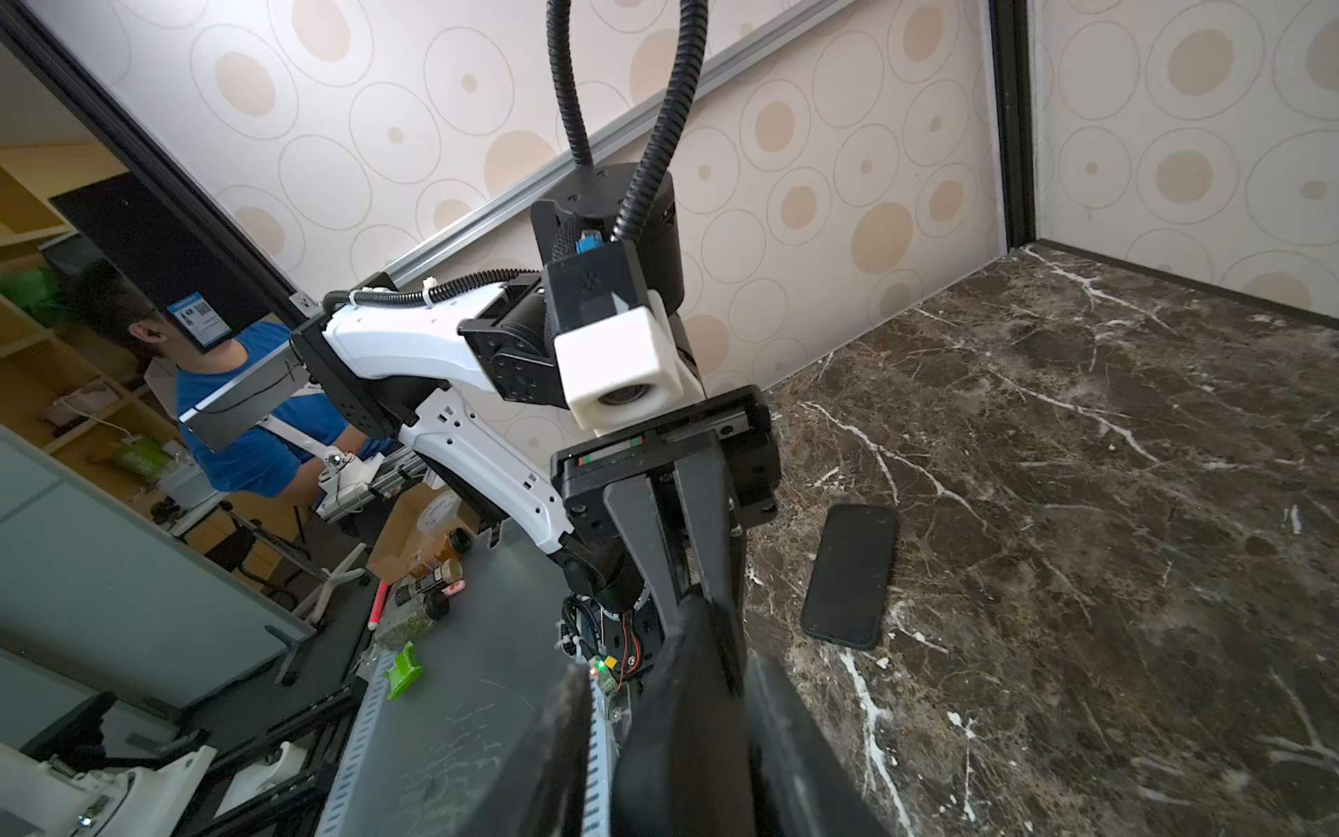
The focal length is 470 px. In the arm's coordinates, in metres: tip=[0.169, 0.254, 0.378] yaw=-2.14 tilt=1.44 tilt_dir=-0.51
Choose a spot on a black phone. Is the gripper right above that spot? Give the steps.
Black phone: pixel (853, 565)
Spot straight below the gripper: (664, 681)
Error right in the picture ≈ 0.048 m
Error up in the picture ≈ 0.263 m
Picture right, in the arm's axes = (cos(yaw), sin(yaw)) = (cos(-2.14), sin(-2.14)) = (-0.539, -0.842)
Picture up, in the arm's axes = (-sin(yaw), cos(yaw)) = (0.842, -0.539)
Move = error right * picture right + error up * picture up = 0.048 * (-0.539, -0.842) + 0.263 * (0.842, -0.539) = (0.196, -0.182) m
Goal = tip + move = (0.169, 0.254) + (0.196, -0.182) = (0.365, 0.072) m
Length of the move = sqrt(0.196^2 + (-0.182)^2) = 0.267 m
Lined up (within 0.02 m)? 0.267 >= 0.02, so no
